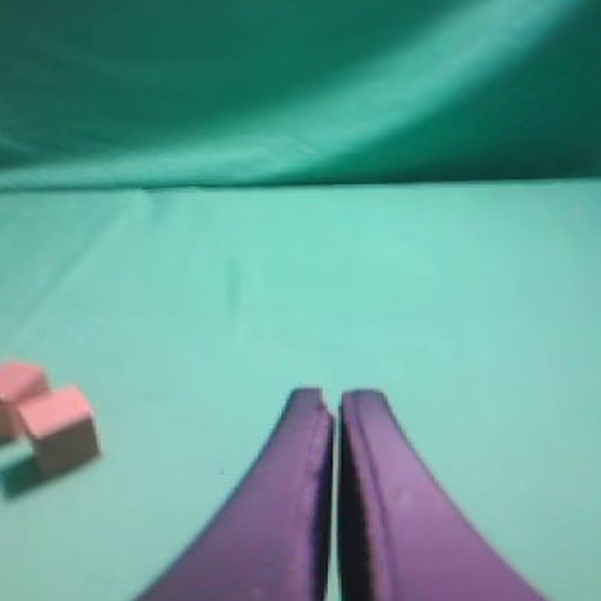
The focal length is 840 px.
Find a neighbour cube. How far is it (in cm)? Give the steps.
Location: (57, 420)
Opposite edges: (46, 395), (77, 465)
Size in pixels = sqrt((77 - 46)^2 + (465 - 395)^2) = 77 px
True size: about 3.8 cm
Depth = focal length * true size / size in pixels = 840 * 3.8 / 77 = 41.5 cm
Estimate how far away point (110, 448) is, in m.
0.420
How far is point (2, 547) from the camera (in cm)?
36.1
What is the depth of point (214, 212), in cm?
72.0
